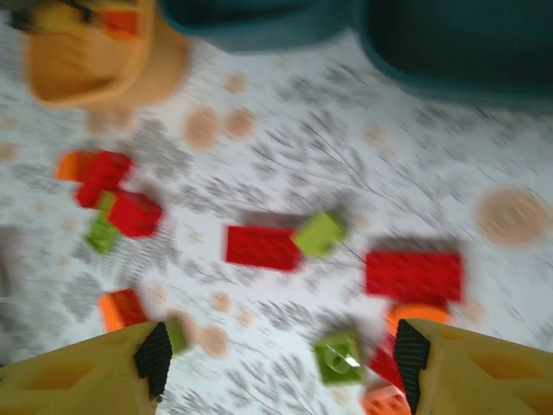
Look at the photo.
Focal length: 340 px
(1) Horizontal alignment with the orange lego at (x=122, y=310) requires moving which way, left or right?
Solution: left
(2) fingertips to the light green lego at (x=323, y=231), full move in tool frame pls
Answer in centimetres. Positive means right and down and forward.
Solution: (3.1, 4.4, 13.9)
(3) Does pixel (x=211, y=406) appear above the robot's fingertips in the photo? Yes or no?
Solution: no
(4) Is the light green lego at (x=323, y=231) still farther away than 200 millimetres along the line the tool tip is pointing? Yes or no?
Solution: no
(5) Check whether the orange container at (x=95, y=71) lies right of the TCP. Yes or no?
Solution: no
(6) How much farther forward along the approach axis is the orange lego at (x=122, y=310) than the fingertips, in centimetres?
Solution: 18.3
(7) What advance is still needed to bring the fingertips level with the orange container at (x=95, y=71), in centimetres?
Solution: 34.0
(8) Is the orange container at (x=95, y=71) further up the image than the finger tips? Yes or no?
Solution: yes
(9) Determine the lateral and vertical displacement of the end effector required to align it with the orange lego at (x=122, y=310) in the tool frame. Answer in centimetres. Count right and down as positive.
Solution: (-15.1, 15.6)
